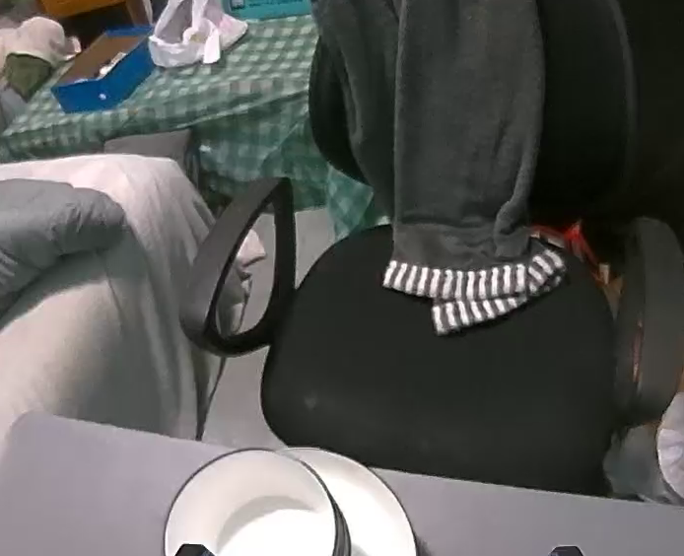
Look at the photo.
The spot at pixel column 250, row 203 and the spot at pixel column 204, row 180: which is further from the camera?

spot at pixel column 204, row 180

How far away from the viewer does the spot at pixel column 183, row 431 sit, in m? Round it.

1.3

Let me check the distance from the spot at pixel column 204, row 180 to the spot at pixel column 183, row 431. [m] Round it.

0.7

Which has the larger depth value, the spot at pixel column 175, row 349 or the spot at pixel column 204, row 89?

spot at pixel column 204, row 89

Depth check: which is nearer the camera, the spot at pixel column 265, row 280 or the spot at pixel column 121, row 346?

spot at pixel column 121, row 346

